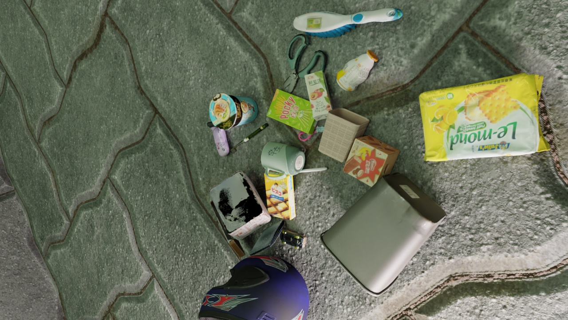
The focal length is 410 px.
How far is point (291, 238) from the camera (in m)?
1.21
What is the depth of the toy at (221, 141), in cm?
134.9
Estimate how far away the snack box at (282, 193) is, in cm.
122.9
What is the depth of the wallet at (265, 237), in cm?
124.2
